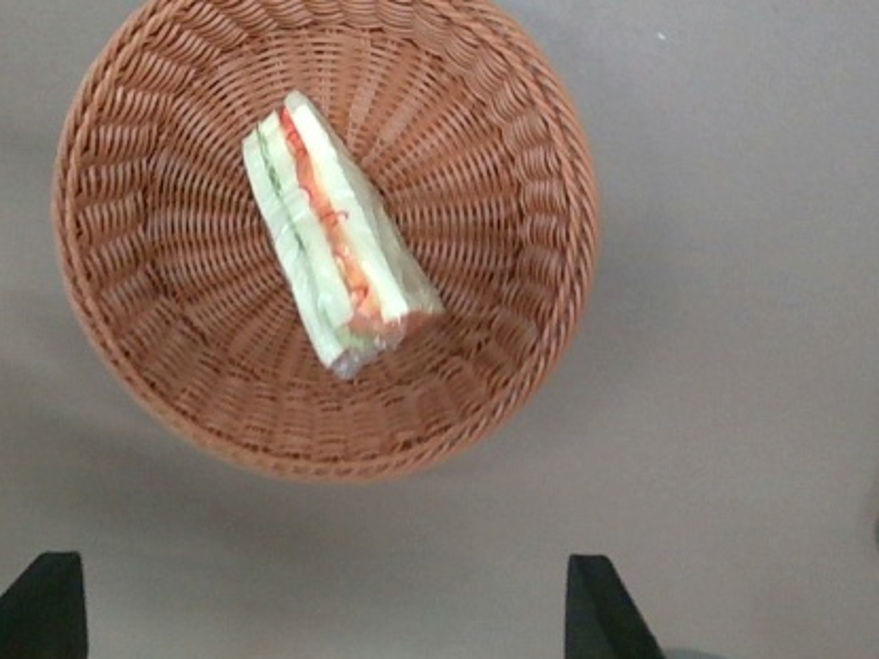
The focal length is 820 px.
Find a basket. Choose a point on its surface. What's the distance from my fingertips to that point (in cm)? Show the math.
Where the fingertips would meet: at (332, 566), depth: about 16.3 cm
Basket: at (134, 312), depth: about 48.1 cm
Forward = object depth - fingertip depth = 48.1 - 16.3 = 31.8 cm
Right of the fingertips: about -13.9 cm
Down from the fingertips: about -4.7 cm
Total distance = sqrt(forward^2 + right^2 + down^2) = sqrt(31.8^2 + (-13.9)^2 + (-4.7)^2) = 35.0 cm
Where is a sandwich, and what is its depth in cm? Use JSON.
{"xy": [337, 240], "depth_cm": 39.1}
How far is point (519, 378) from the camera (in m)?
0.455
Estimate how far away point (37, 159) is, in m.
0.488
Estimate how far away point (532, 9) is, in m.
0.450
